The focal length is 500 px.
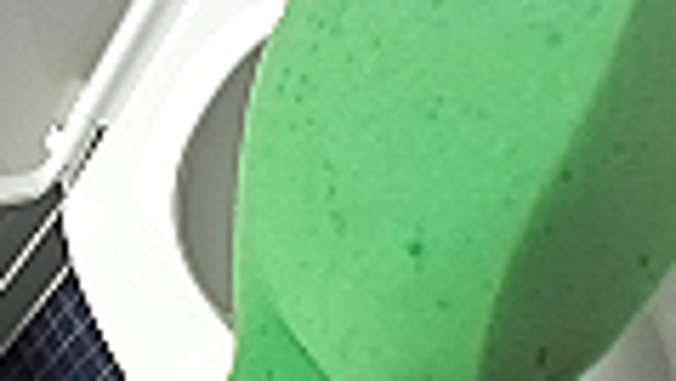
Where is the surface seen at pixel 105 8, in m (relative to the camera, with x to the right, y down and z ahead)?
(-0.165, -0.129, 0.349)

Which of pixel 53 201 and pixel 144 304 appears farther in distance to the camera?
pixel 53 201

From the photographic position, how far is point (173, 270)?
0.344m

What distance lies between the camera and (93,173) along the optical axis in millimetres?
373

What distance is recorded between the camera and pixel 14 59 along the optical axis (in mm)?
330

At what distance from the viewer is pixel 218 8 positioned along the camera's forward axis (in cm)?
34.7

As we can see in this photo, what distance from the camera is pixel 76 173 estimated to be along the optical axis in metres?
0.383

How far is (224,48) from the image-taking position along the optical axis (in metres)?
0.346

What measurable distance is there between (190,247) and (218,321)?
0.063m

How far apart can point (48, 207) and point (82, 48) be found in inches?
23.85

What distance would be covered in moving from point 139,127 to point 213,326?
0.156m

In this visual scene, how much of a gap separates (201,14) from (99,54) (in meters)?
0.083

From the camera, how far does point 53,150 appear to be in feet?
1.209

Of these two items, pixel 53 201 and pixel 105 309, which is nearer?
pixel 105 309

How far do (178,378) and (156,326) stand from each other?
0.129ft

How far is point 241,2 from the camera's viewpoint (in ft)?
1.122

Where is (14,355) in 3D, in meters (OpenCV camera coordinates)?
(-0.694, 0.353, 1.012)

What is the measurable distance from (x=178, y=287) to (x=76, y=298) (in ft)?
2.472

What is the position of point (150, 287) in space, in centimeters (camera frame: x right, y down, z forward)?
(-13.4, 6.9, 34.7)

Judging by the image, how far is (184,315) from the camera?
335mm
